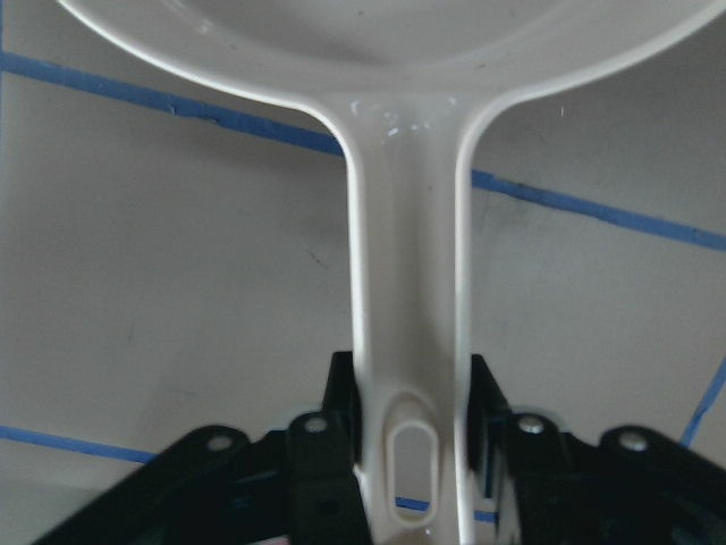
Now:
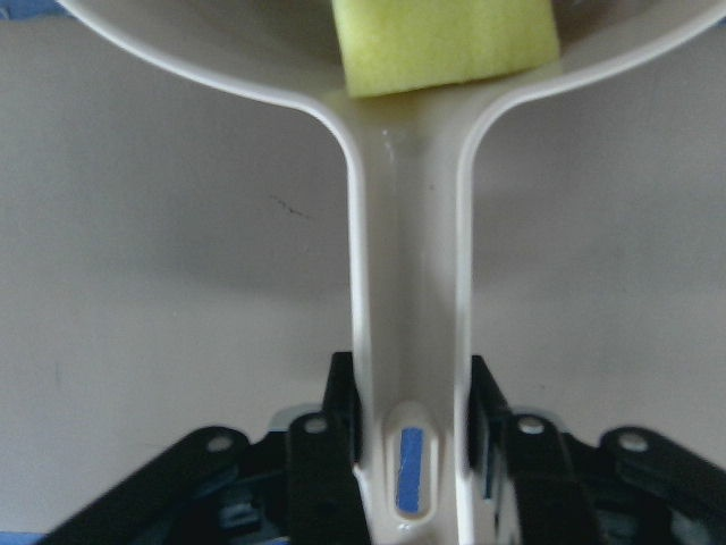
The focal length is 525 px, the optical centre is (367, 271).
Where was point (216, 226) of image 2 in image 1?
[282, 286]
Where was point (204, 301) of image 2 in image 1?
[262, 329]
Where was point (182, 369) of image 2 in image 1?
[236, 367]
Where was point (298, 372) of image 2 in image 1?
[309, 384]
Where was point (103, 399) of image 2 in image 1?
[180, 376]
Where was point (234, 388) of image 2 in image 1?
[265, 386]
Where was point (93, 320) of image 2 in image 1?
[188, 326]
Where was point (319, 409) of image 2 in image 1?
on the gripper
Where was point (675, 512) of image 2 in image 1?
on the gripper
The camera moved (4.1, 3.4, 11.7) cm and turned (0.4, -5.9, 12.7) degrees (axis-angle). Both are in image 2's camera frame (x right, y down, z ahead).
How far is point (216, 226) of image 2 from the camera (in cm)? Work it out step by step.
Match in image 1: (282, 286)
Lens distortion: small
Corrected for the turn = (282, 286) rotated by (-0.4, 5.9, -12.7) degrees = (342, 302)
Shift in x = 342 - 216 = 126 px
Pixels from centre = 342 - 367 = -25 px
Depth = (focal length * move right - pixels from centre * move ahead) / shift = (525 * 4.1 - (-25) * 11.7) / 126 = (2152.5 - (-292.5)) / 126 = 2445 / 126 = 19.4 cm
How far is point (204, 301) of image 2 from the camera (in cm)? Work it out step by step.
Match in image 1: (262, 329)
Lens distortion: small
Corrected for the turn = (262, 329) rotated by (-0.4, 5.9, -12.7) degrees = (332, 347)
Shift in x = 332 - 204 = 128 px
Pixels from centre = 332 - 367 = -35 px
Depth = (focal length * move right - pixels from centre * move ahead) / shift = (525 * 4.1 - (-35) * 11.7) / 128 = (2152.5 - (-409.5)) / 128 = 2562 / 128 = 20.0 cm
